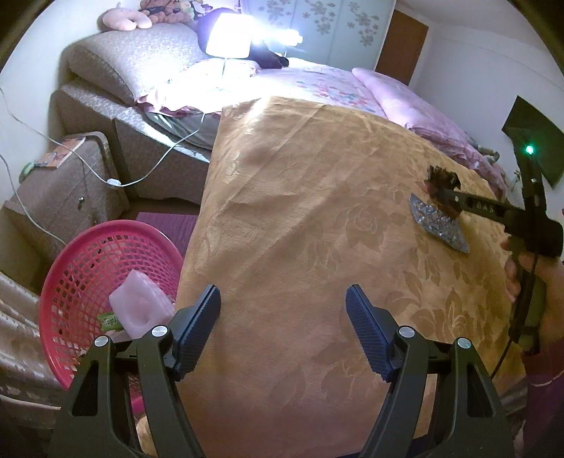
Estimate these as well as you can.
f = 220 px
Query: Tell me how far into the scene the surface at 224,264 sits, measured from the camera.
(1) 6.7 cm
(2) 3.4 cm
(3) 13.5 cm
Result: 3
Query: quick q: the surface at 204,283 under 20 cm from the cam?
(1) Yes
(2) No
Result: 1
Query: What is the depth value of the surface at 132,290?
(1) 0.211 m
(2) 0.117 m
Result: 1
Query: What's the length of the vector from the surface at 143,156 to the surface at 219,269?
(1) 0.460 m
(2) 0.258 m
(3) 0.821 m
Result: 3
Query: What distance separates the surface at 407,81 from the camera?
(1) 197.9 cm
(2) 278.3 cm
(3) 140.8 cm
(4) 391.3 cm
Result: 2
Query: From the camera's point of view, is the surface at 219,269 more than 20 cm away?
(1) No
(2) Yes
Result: 1
